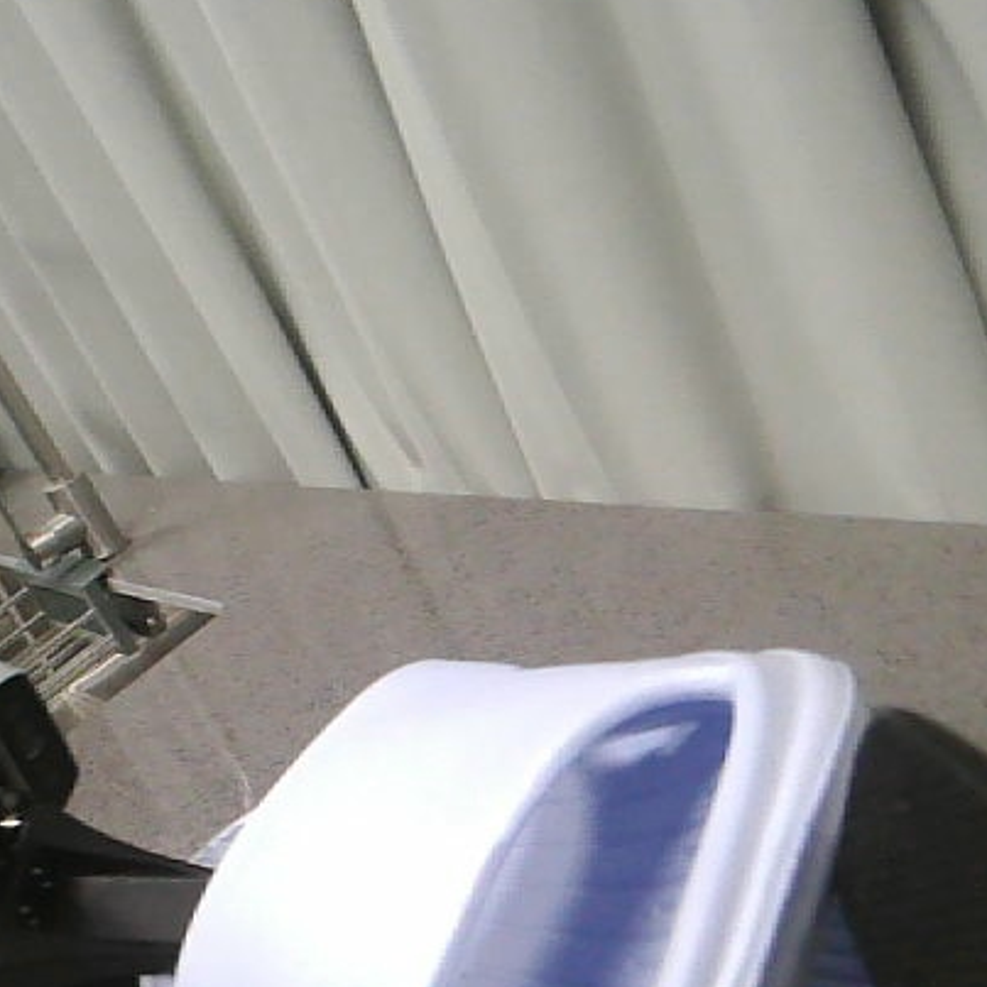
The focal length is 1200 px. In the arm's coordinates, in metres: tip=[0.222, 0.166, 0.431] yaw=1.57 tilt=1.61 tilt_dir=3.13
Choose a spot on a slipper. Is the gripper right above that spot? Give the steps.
Slipper: pixel (358, 951)
Spot straight below the gripper: (506, 984)
Offset right in the picture ~ -0.017 m
Offset up in the picture ~ 0.013 m
Picture right, in the arm's axes = (cos(yaw), sin(yaw)) = (cos(1.57), sin(1.57)) = (0.001, 1.000)
Picture up, in the arm's axes = (-sin(yaw), cos(yaw)) = (-1.000, 0.001)
Move = offset right * picture right + offset up * picture up = -0.017 * (0.001, 1.000) + 0.013 * (-1.000, 0.001) = (-0.013, -0.017) m
New position = tip + move = (0.222, 0.166) + (-0.013, -0.017) = (0.209, 0.149) m
Distance to move = sqrt((-0.013)**2 + (-0.017)**2) = 0.021 m
Lined up (within 0.02 m)? 0.021 >= 0.02, so no
